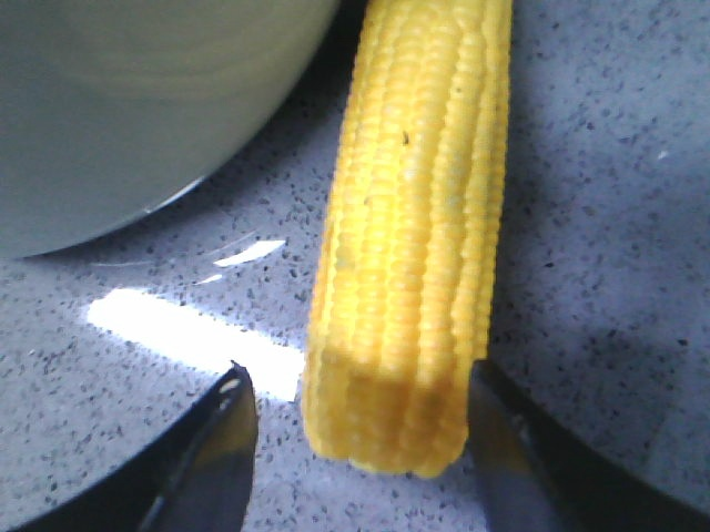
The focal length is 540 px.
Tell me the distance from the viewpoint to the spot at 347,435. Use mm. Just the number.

134

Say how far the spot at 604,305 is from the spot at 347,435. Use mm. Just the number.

91

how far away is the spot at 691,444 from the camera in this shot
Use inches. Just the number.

6.4

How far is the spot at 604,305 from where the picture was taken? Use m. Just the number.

0.169

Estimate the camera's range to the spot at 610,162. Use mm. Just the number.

173

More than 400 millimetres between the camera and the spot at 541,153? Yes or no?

No

